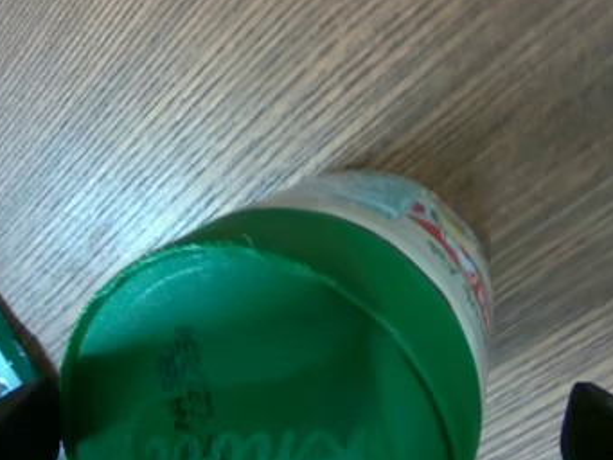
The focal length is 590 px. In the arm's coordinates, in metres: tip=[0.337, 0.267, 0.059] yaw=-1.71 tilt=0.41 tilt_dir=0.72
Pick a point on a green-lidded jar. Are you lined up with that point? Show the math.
Green-lidded jar: at (284, 378)
Where the gripper would land: (311, 410)
Offset right in the picture ≈ 0.001 m
Offset up in the picture ≈ 0.011 m
Picture right, in the arm's axes = (cos(yaw), sin(yaw)) = (cos(-1.71), sin(-1.71)) = (-0.139, -0.990)
Picture up, in the arm's axes = (-sin(yaw), cos(yaw)) = (0.990, -0.139)
Move = offset right × picture right + offset up × picture up = 0.001 × (-0.139, -0.990) + 0.011 × (0.990, -0.139) = (0.011, -0.003) m
Goal = tip + move = (0.337, 0.267) + (0.011, -0.003) = (0.348, 0.264) m
Distance to move = √(0.011² + (-0.003)²) = 0.011 m
Lined up (within 0.02 m)? 0.011 < 0.02, so yes
